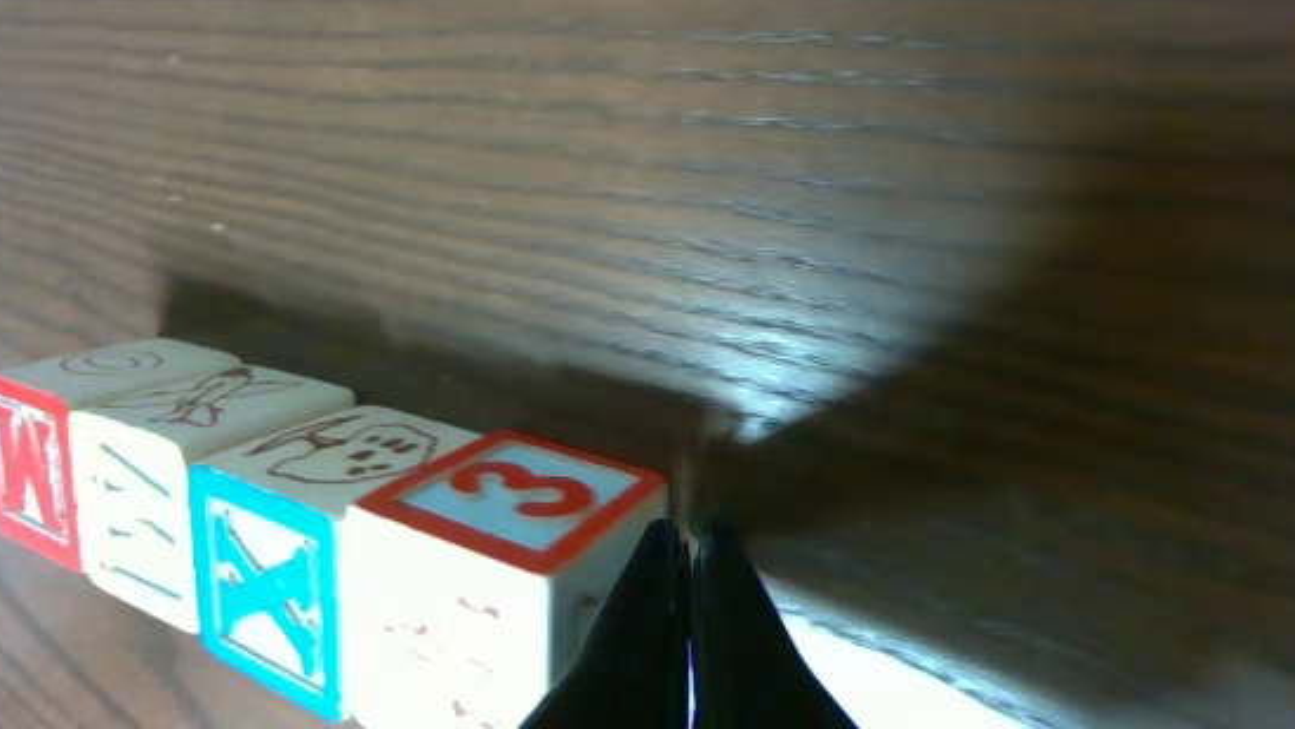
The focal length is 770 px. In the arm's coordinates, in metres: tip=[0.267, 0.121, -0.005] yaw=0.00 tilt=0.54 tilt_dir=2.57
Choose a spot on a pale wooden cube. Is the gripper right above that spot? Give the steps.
Pale wooden cube: pixel (145, 435)
Where the gripper would land: (705, 549)
Offset right in the image ≈ -0.074 m
Offset up in the image ≈ 0.013 m
Image right, in the arm's axes = (cos(yaw), sin(yaw)) = (cos(0.00), sin(0.00)) = (1.000, 0.000)
Image up, in the arm's axes = (-sin(yaw), cos(yaw)) = (0.000, 1.000)
Move = offset right × image right + offset up × image up = -0.074 × (1.000, 0.000) + 0.013 × (0.000, 1.000) = (-0.074, 0.013) m
Goal = tip + move = (0.267, 0.121) + (-0.074, 0.013) = (0.193, 0.134) m
Length of the move = √((-0.074)² + 0.013²) = 0.075 m
Lined up (within 0.02 m)? 0.075 ≥ 0.02, so no
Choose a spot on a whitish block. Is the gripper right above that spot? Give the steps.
Whitish block: pixel (274, 489)
Where the gripper would land: (705, 549)
Offset right in the image ≈ -0.047 m
Offset up in the image ≈ 0.010 m
Image right, in the arm's axes = (cos(yaw), sin(yaw)) = (cos(0.00), sin(0.00)) = (1.000, 0.000)
Image up, in the arm's axes = (-sin(yaw), cos(yaw)) = (0.000, 1.000)
Move = offset right × image right + offset up × image up = -0.047 × (1.000, 0.000) + 0.010 × (0.000, 1.000) = (-0.047, 0.010) m
Goal = tip + move = (0.267, 0.121) + (-0.047, 0.010) = (0.220, 0.131) m
Length of the move = √((-0.047)² + 0.010²) = 0.048 m
Lined up (within 0.02 m)? 0.048 ≥ 0.02, so no
